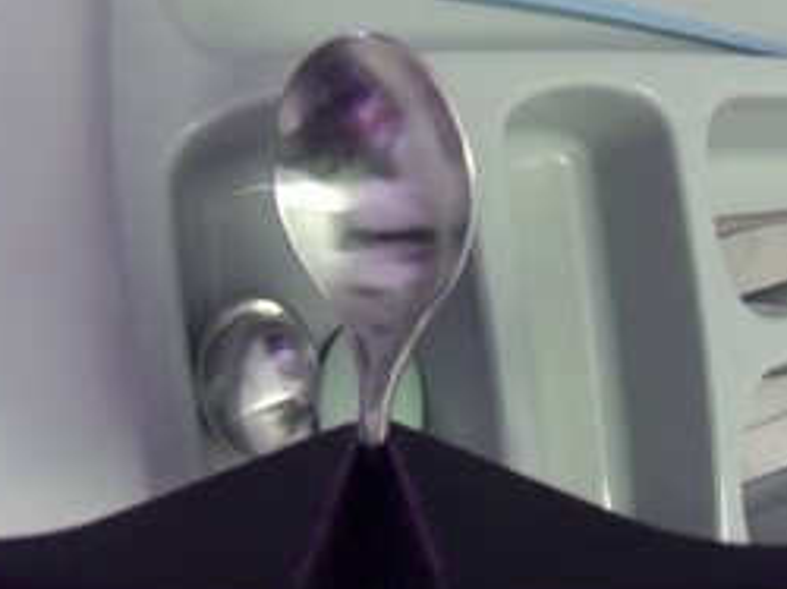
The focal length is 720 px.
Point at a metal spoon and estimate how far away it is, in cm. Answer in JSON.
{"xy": [369, 143], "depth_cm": 10.3}
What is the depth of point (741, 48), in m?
0.218
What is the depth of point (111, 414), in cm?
15.1
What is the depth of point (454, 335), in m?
0.148
